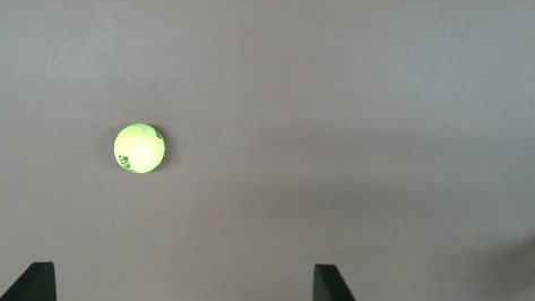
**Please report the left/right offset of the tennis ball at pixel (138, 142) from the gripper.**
left 3.5 inches

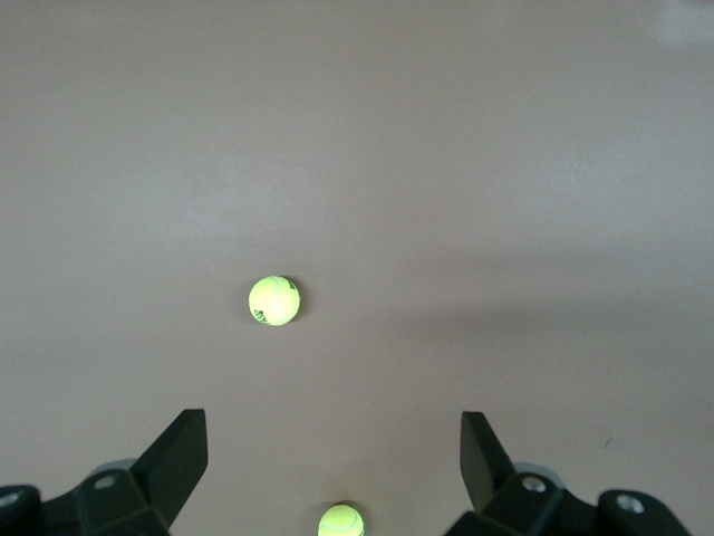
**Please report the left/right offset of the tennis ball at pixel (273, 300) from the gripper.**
left 4.2 inches

